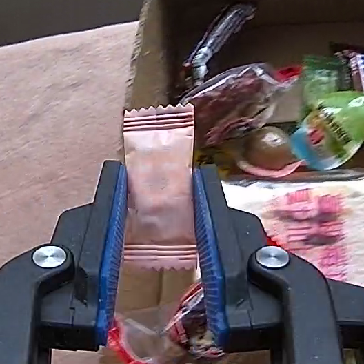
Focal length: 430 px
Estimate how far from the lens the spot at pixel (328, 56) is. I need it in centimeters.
26.1
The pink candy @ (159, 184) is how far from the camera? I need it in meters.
0.125
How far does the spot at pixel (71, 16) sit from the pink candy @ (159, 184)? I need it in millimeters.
850
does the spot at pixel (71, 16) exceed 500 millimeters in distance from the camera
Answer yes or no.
yes
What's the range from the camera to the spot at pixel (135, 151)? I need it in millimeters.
126
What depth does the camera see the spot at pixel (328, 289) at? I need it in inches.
3.1
